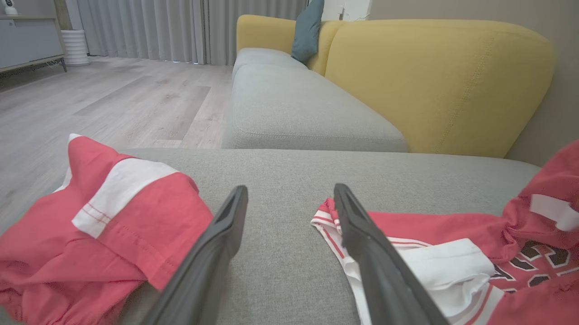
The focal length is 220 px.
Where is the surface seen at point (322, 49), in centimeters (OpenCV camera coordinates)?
(23.3, -88.8, 158.2)

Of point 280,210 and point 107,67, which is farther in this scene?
point 107,67

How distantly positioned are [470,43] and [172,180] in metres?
0.763

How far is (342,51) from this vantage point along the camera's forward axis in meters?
1.271

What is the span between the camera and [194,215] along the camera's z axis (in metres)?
0.180

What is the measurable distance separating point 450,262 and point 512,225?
0.140 m

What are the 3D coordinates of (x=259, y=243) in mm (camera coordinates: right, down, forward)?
(-32, 75, 231)

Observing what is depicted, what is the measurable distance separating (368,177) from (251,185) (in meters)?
0.193

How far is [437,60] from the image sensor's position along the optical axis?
2.092ft

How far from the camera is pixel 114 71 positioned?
90.81 inches

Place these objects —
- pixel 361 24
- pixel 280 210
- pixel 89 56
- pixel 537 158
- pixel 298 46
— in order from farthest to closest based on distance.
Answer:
pixel 89 56 → pixel 298 46 → pixel 361 24 → pixel 537 158 → pixel 280 210

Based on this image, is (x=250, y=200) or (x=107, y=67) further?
(x=107, y=67)

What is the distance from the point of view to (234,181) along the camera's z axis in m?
0.320

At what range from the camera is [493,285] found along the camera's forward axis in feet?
0.619

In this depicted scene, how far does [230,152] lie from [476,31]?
701 millimetres

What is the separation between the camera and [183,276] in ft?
0.200

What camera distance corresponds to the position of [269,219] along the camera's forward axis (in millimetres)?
261

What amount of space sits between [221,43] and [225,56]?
7.04 inches

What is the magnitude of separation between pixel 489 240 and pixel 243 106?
66.5cm

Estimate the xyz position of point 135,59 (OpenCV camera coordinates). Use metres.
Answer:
(-2.119, -1.557, 2.953)

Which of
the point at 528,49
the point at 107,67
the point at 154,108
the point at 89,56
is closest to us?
the point at 528,49

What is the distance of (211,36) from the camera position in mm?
3116

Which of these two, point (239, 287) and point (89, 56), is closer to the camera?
point (239, 287)
